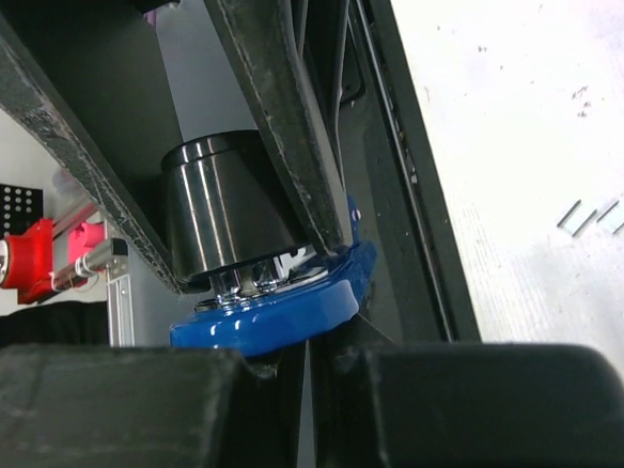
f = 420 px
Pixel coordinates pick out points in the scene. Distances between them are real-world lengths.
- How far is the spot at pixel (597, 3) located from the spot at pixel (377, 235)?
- 243 mm
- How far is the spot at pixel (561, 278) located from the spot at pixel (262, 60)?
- 302 mm
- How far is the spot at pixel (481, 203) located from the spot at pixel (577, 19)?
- 150 mm
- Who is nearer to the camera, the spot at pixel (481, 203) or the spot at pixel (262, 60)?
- the spot at pixel (262, 60)
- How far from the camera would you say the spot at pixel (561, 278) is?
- 294 mm
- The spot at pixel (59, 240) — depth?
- 878 mm
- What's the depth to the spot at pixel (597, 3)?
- 294 mm
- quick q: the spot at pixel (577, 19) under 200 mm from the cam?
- nope
